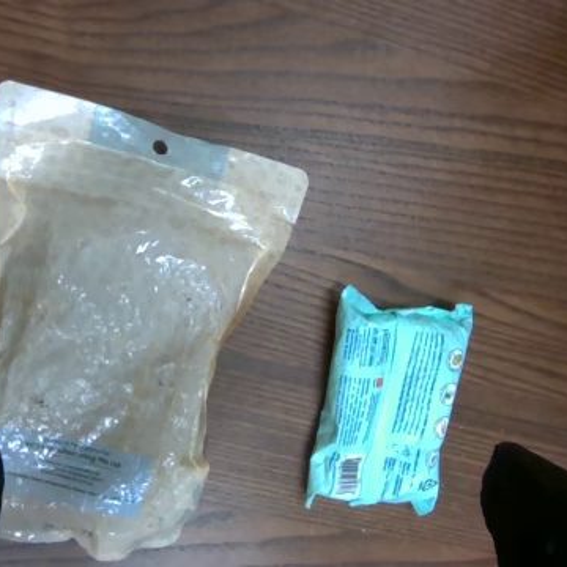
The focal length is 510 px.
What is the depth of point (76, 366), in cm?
24.5
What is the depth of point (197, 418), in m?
0.26
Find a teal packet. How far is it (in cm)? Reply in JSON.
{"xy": [400, 345], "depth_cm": 27.5}
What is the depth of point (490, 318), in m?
0.31
